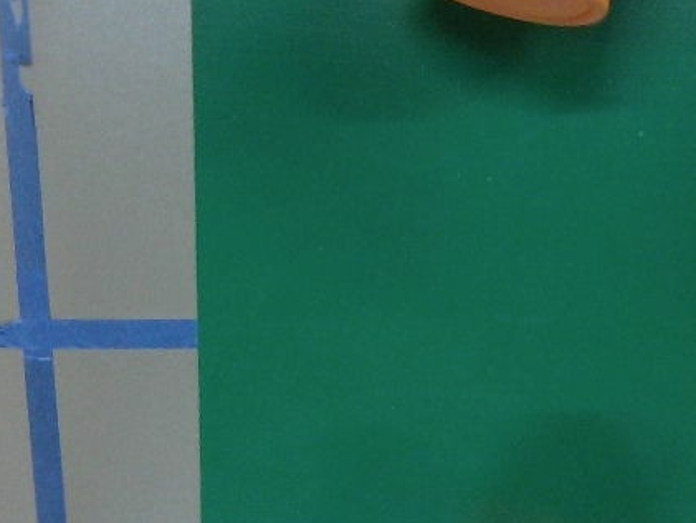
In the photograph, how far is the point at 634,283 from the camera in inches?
6.84

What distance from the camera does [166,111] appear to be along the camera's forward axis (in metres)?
0.254

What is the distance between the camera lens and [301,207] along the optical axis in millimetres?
180

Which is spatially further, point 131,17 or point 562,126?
point 131,17

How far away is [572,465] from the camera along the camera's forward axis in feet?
0.594

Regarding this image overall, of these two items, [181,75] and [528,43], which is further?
[181,75]

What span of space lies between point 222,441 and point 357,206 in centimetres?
6.6

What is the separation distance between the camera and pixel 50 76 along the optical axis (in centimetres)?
25.7

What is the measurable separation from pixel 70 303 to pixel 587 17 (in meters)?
0.192

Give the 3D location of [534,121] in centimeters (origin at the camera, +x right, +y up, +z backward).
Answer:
(4.3, 3.2, -17.2)

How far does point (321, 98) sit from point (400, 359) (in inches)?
2.52

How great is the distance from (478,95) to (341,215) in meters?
0.042

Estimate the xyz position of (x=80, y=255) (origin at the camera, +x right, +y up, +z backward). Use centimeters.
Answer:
(-8.8, 0.2, -26.3)

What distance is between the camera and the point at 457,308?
179 mm

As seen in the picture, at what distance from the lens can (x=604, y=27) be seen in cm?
16.7

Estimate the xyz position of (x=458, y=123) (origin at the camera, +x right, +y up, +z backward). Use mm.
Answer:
(25, 32, -174)

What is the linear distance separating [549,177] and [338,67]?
0.180 feet

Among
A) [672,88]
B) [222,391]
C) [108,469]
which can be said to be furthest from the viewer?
[108,469]

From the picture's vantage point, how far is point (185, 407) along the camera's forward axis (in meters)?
0.266

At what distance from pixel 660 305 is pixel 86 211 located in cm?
18.3

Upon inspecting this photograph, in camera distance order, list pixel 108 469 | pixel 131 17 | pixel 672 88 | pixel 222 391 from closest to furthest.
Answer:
pixel 672 88 → pixel 222 391 → pixel 131 17 → pixel 108 469

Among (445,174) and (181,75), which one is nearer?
(445,174)

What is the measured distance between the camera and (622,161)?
171 mm
